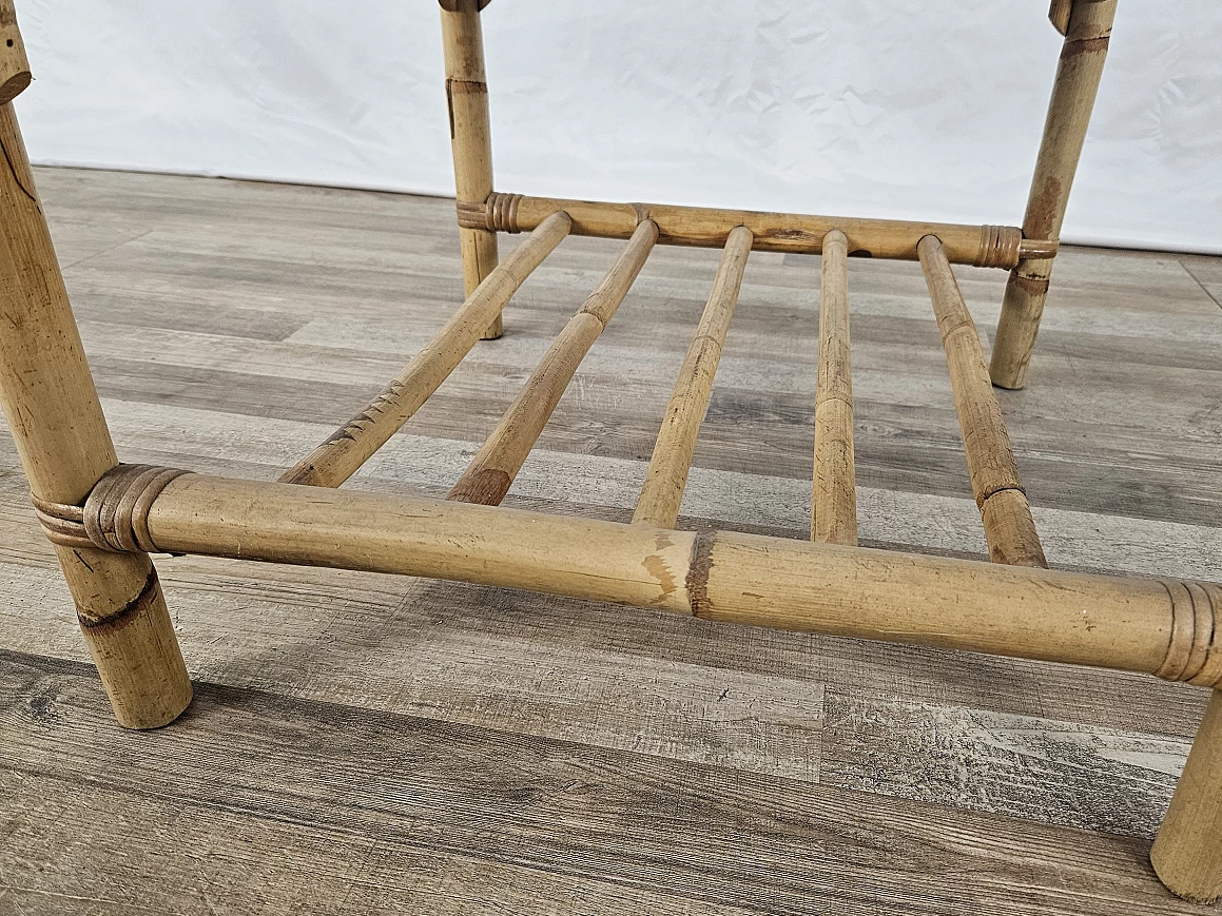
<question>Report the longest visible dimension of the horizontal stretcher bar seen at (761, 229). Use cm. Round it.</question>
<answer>35 cm</answer>
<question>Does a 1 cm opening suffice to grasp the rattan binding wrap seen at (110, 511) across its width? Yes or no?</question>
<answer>No</answer>
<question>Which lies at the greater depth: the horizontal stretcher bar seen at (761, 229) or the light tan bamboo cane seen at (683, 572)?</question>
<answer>The horizontal stretcher bar</answer>
